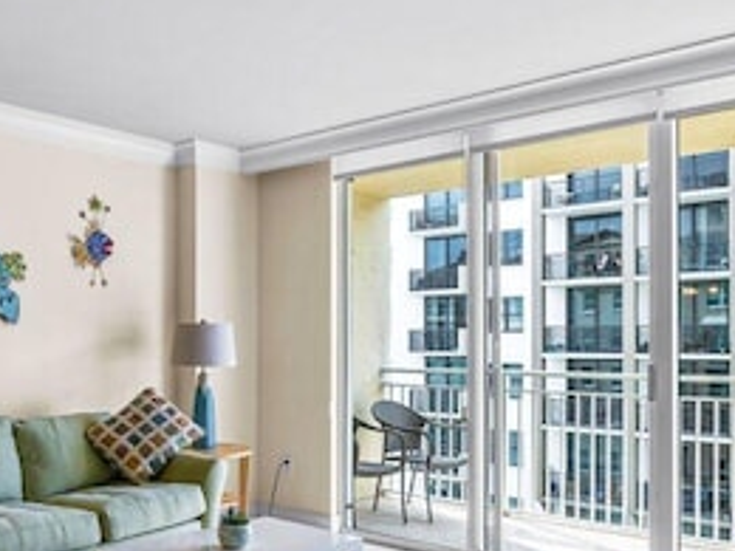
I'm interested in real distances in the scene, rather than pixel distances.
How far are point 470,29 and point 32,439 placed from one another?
2.81 metres

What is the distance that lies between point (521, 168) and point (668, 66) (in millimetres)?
1173

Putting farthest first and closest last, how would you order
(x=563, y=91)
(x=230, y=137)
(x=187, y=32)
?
(x=230, y=137)
(x=563, y=91)
(x=187, y=32)

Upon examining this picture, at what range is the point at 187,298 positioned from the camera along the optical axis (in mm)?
5332

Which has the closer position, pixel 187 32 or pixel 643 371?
pixel 187 32

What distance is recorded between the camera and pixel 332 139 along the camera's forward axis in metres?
5.29

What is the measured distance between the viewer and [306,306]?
556cm

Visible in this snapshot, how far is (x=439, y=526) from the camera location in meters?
5.43

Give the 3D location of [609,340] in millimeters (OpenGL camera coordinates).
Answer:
(1314, -380, -4942)

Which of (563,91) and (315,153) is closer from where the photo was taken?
(563,91)

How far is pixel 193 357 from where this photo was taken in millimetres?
4851

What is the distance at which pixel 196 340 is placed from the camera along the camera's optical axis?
4.88 metres

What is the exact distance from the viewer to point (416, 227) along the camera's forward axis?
553cm

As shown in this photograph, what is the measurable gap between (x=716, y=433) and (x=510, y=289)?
143 cm

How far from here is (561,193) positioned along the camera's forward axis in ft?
16.8

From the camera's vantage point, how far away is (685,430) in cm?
504

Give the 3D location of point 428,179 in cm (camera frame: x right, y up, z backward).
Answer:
(36, 59, -556)

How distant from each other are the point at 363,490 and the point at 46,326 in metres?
2.46

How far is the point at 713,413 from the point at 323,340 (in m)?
2.28

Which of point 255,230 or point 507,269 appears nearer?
point 507,269

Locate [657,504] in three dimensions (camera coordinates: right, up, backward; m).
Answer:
(1.36, -1.11, -4.21)

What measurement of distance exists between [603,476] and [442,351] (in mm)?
1231

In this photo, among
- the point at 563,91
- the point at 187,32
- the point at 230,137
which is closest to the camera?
the point at 187,32
